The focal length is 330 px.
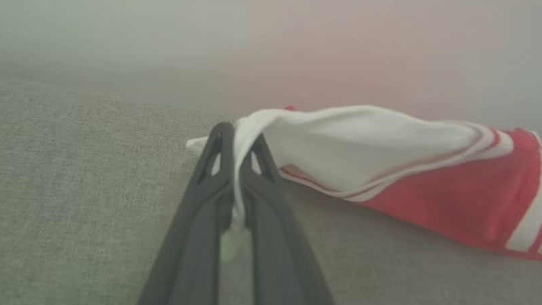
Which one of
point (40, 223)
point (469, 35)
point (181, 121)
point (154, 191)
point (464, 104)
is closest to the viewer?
point (40, 223)

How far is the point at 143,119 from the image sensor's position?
0.21 metres

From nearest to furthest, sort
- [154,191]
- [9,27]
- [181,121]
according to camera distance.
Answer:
1. [154,191]
2. [181,121]
3. [9,27]

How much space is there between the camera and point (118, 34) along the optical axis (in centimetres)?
31.6

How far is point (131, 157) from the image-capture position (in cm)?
18.7

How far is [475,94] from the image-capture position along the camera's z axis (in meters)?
0.41

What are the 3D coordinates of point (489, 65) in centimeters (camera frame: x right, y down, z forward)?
(25.1, -10.0, 37.9)

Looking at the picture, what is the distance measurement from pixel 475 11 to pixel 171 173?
344 millimetres

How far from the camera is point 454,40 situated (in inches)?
13.92

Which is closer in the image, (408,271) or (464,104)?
(408,271)

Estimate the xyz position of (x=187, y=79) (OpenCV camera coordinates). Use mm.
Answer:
(-95, -82, 359)

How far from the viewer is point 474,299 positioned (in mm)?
196

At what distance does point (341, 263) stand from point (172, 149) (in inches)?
4.54

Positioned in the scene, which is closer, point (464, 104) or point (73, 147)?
point (73, 147)

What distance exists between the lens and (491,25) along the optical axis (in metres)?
0.35

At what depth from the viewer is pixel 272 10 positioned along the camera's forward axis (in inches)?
12.43

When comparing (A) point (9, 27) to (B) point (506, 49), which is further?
(B) point (506, 49)

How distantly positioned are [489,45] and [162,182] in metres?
0.38

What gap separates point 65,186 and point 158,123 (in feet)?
0.23

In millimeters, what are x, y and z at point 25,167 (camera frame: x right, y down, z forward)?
(-126, 9, 161)

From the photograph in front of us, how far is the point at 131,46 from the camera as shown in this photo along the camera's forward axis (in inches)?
12.82

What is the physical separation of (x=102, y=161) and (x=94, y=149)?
0.033 ft

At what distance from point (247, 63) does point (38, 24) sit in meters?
0.22
